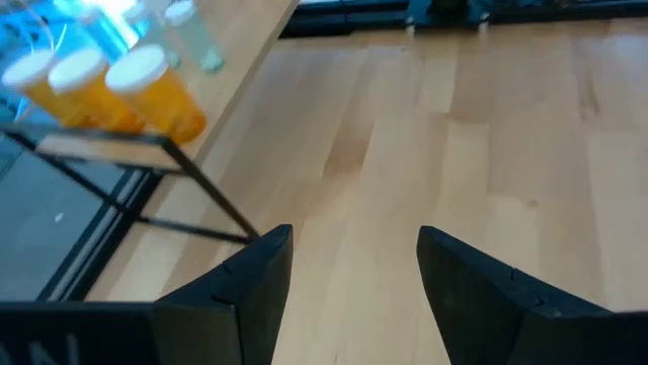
Q1. Lining up with the round white cap near [27, 70] — what's the left/right and up/down move for the gripper, in centimeters? Round it.
A1. left: 26 centimetres, up: 5 centimetres

Q2. What translation, sideways and vertical only, points the jaws at the white bottle near [183, 19], in centimeters? Round it.
A2. left: 14 centimetres, up: 9 centimetres

Q3. How far to go forward till I'm level with the white bottle near [183, 19], in centimeters? Round it.
A3. 22 centimetres

Q4. How far does the TCP still need to travel forward to reach the level of the round white cap near [27, 70], in centimeters? Round it.
A4. 19 centimetres

